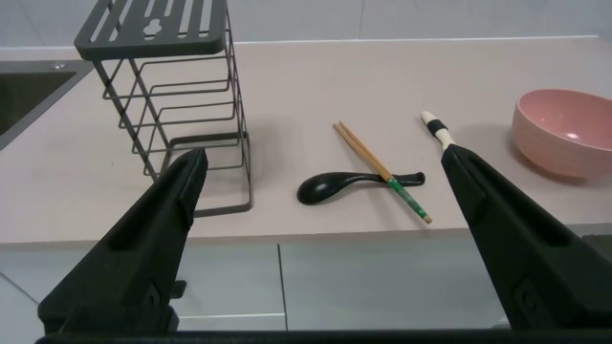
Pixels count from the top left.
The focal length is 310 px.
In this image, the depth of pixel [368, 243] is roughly 35 cm.
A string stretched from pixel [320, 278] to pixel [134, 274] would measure 38 cm.
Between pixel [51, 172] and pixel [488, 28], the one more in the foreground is pixel [51, 172].
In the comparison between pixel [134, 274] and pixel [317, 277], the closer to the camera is pixel [134, 274].
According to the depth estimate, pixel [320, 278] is 43 cm from the camera.
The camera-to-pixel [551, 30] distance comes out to 80 cm.
